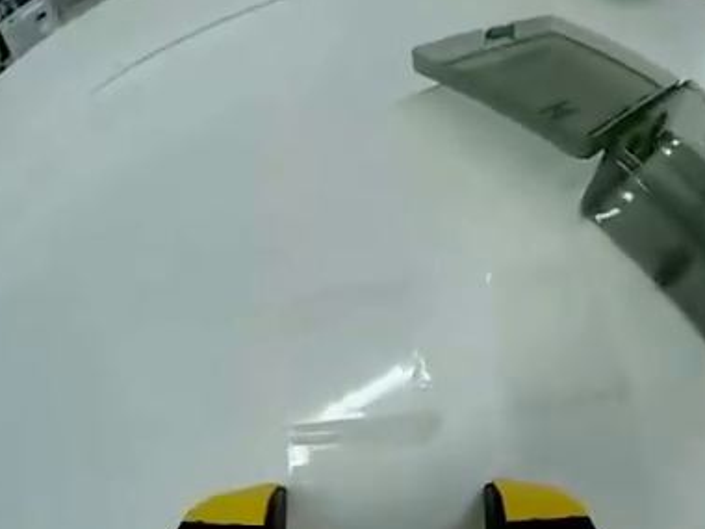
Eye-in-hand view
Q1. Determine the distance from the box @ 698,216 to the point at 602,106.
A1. 0.089 m

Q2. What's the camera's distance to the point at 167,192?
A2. 0.198 m

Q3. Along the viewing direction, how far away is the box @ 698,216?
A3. 0.166 m

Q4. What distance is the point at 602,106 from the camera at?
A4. 0.179 m

